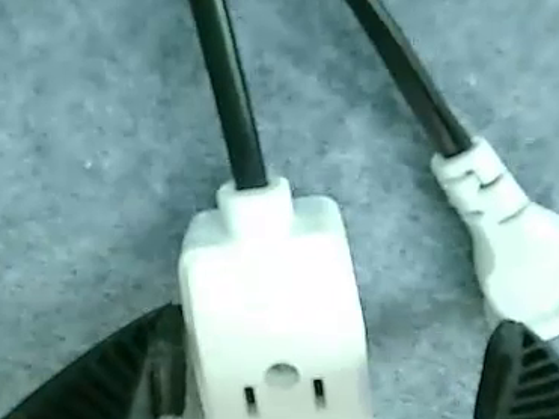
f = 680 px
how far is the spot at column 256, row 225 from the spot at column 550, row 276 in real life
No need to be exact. 0.05 meters
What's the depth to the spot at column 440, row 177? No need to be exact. 0.12 meters
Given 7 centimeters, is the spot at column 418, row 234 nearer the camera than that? no
